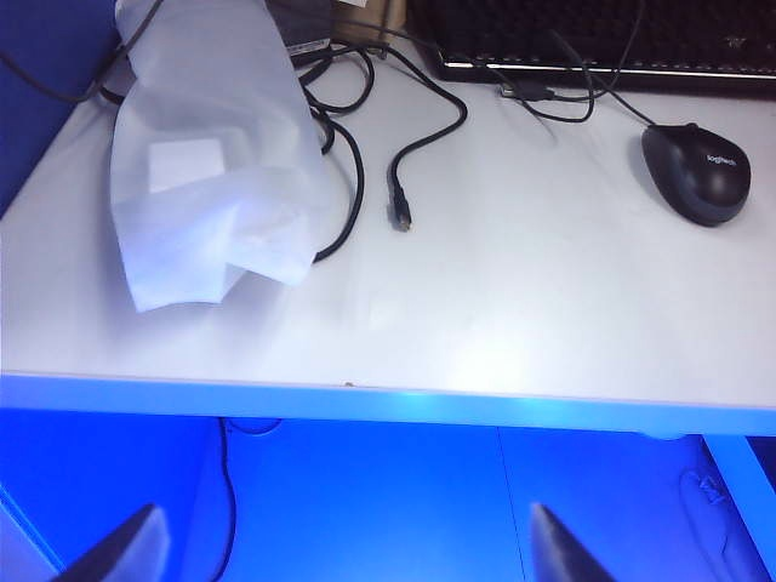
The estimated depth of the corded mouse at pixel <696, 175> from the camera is 36.0 cm.
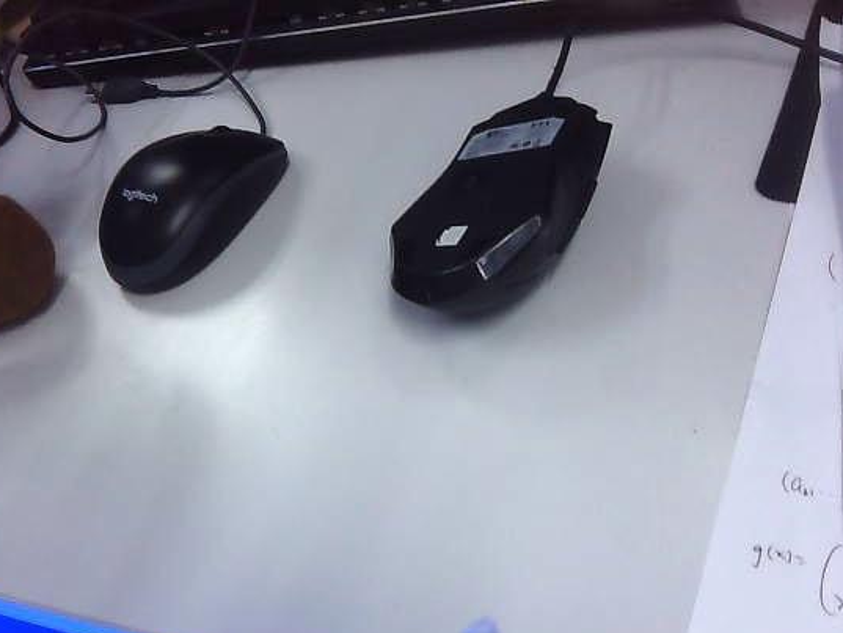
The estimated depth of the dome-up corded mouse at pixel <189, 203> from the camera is 31.4 cm.
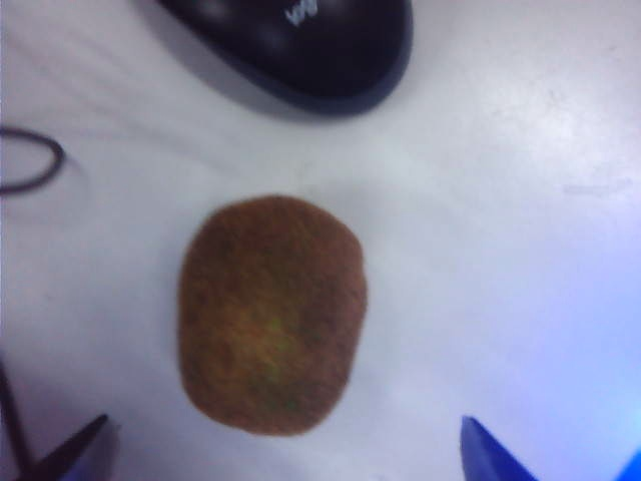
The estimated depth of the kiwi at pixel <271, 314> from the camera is 11.5 cm.
